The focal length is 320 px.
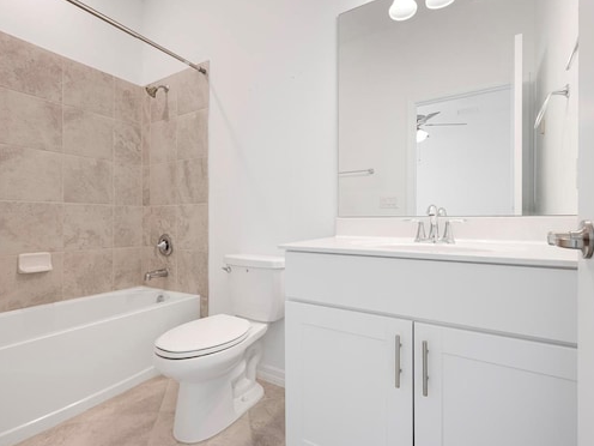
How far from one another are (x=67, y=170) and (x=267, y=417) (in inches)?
75.9

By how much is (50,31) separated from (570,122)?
275 cm

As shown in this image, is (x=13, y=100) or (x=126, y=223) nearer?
(x=13, y=100)

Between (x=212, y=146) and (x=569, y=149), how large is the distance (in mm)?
1799

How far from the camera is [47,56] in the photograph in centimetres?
193

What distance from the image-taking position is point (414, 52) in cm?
149

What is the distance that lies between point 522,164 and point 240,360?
150 cm

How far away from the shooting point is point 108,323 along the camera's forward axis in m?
1.71

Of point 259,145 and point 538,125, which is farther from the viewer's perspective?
point 259,145

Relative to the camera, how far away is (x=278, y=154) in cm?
185

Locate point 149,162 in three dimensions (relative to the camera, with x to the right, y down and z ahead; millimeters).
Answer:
(-1151, -469, 2442)

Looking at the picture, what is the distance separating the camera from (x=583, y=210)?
0.56 m

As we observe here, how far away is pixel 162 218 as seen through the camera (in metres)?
2.38

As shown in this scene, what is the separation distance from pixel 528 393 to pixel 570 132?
0.85 metres

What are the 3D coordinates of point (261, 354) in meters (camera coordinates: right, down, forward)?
(-0.21, 0.76, 1.87)

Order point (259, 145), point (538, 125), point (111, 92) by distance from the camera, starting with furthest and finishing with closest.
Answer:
point (111, 92) > point (259, 145) > point (538, 125)

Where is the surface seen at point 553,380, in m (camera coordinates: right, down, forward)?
(0.62, 0.38, 0.80)

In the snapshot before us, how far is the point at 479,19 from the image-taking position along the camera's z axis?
1.36 meters

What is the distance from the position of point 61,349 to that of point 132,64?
2.04m

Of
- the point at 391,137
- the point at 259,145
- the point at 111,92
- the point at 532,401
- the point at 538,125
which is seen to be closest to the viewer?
the point at 532,401

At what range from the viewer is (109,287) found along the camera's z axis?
2273mm

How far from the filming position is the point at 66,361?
153 cm

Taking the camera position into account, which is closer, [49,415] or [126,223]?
[49,415]
